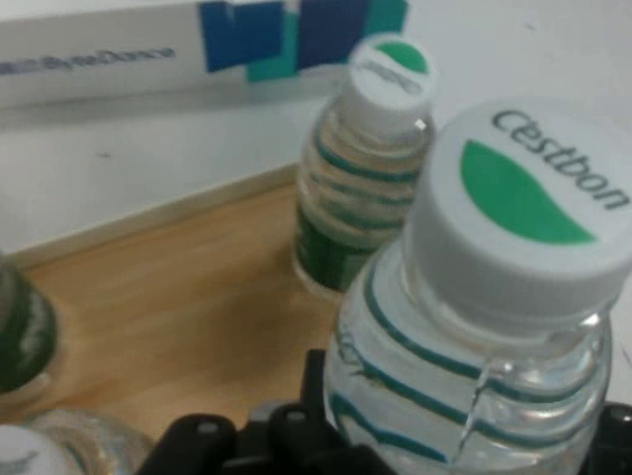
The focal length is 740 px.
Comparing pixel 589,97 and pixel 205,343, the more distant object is pixel 589,97.
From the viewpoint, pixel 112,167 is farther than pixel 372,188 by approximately 15cm.
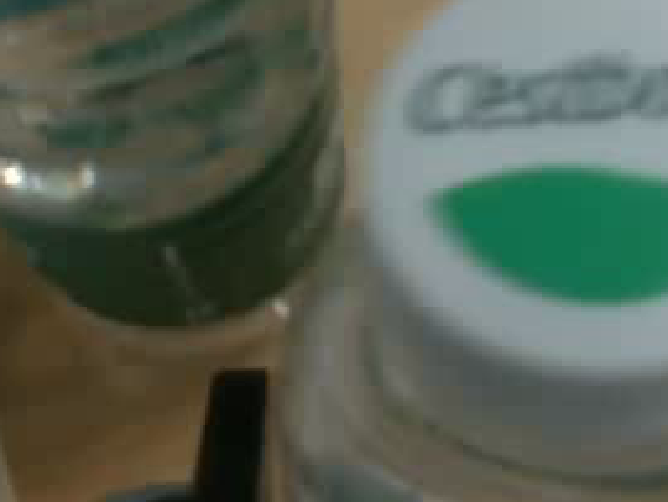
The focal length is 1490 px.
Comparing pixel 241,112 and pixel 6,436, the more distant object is pixel 6,436.
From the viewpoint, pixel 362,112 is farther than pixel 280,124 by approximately 9cm.
